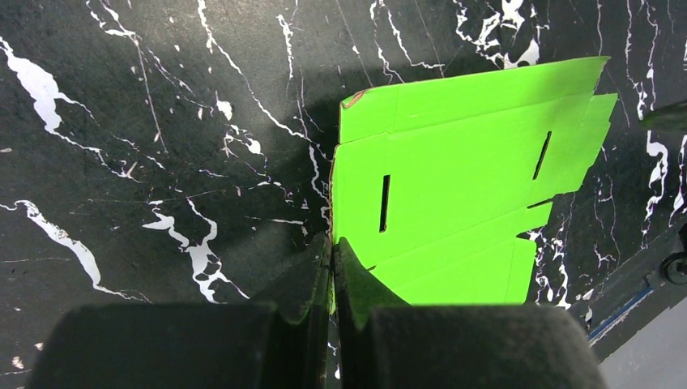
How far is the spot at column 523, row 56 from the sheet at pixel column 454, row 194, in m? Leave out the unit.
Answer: 0.095
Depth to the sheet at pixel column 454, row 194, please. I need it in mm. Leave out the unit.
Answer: 202
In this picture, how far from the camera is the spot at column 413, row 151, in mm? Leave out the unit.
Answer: 171
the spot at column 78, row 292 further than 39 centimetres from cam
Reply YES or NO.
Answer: NO
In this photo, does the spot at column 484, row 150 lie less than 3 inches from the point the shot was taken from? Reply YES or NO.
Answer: NO
